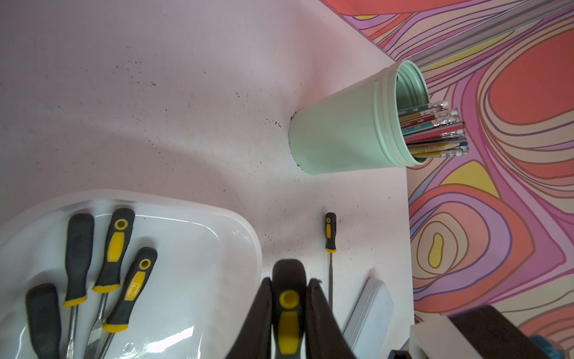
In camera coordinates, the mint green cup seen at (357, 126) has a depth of 8.4 in.
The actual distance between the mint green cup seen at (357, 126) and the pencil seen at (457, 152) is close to 4.0 in.
